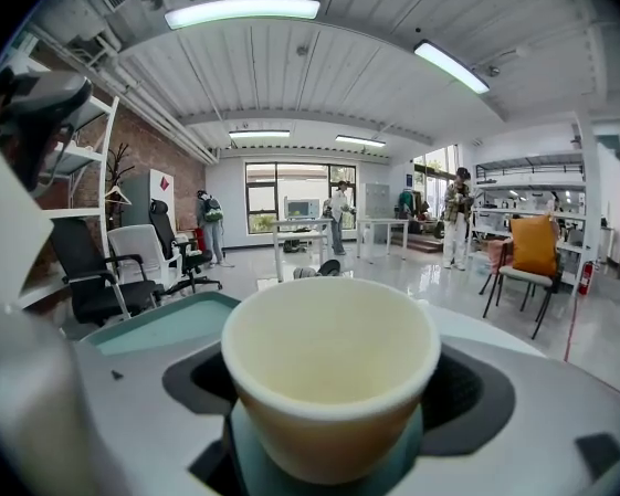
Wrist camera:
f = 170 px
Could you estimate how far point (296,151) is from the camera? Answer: That's 448.3 centimetres.
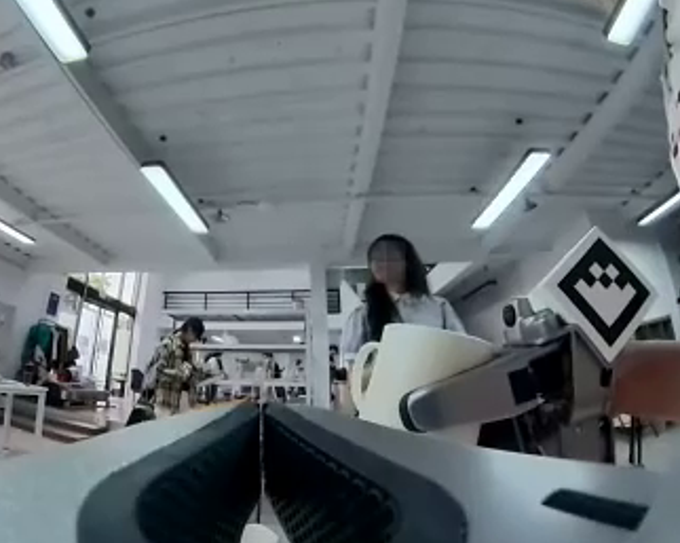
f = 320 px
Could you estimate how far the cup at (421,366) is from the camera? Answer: That's 22.5 centimetres.
